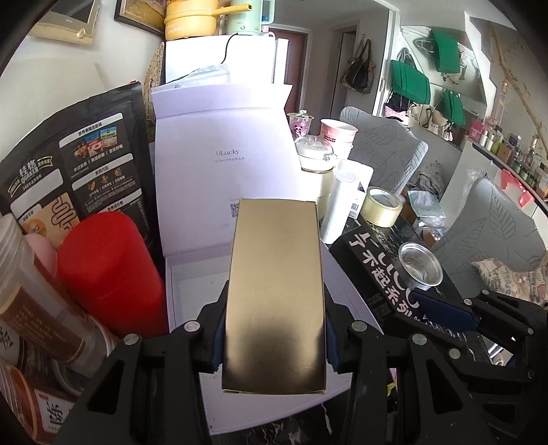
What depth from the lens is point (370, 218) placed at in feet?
1.452

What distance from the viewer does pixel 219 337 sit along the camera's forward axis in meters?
0.077

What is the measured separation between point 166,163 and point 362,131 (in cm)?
71.0

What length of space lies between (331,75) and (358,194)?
2.914 metres

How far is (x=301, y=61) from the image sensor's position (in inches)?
107.44

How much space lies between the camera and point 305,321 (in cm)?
8.5

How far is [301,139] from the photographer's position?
0.338 m

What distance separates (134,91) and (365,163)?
0.713 metres

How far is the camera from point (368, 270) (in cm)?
11.1

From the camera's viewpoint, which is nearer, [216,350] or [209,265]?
[216,350]

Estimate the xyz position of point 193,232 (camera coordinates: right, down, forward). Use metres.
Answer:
(-0.106, 0.001, 0.266)

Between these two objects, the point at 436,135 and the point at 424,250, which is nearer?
the point at 424,250

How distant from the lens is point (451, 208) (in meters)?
1.258

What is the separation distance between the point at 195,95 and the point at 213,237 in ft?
0.722

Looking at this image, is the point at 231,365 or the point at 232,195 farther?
the point at 232,195

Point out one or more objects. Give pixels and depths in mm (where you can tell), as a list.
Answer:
- open white box (192, 294): 275 mm
- black oat bag (75, 164)
- red canister (106, 274): 130 mm
- gold box (276, 284): 93 mm

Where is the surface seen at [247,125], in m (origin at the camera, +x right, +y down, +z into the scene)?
(-0.041, -0.173, 0.309)

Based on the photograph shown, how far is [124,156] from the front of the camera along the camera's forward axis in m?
0.193
